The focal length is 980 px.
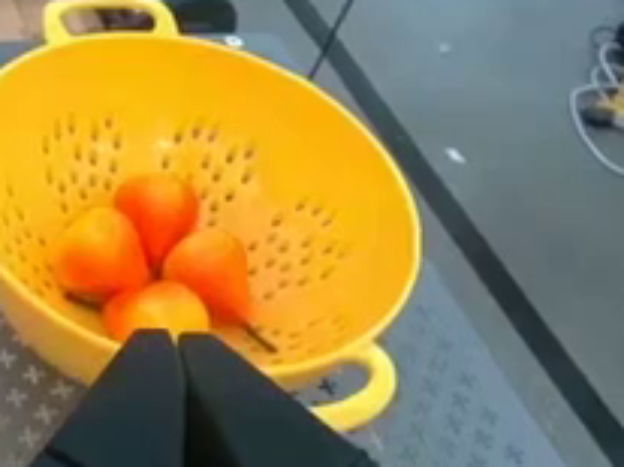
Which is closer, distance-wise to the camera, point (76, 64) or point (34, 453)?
point (34, 453)

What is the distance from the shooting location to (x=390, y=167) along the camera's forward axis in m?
0.349

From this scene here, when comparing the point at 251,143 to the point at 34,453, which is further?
the point at 251,143

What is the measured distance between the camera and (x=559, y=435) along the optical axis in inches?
70.27

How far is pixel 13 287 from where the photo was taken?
262 mm

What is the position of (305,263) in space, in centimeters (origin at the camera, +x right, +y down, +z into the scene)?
(-0.4, 1.1, 36.4)

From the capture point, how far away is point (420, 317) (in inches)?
16.12

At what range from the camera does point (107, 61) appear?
0.356m

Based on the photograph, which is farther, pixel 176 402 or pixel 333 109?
pixel 333 109

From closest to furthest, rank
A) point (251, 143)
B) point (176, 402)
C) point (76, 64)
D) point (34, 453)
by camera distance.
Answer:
point (176, 402)
point (34, 453)
point (76, 64)
point (251, 143)

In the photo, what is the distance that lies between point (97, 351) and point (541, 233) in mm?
1960

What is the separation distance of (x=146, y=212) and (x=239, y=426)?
0.932 feet

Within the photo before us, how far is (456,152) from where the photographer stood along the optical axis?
2.263m

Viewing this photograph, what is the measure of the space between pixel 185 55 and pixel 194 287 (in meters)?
0.090

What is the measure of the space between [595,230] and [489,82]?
48.3 centimetres

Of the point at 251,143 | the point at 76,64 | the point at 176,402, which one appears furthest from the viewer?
the point at 251,143

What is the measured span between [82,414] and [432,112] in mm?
2304

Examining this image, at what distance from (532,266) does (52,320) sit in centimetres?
187.4

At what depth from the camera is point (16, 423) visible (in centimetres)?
31.3

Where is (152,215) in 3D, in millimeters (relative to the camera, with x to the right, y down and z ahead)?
(-60, -7, 358)

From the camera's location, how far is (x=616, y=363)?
194.8cm

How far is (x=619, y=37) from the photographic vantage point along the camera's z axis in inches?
109.35

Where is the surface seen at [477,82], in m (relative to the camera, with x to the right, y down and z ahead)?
(0.380, -0.365, 2.487)
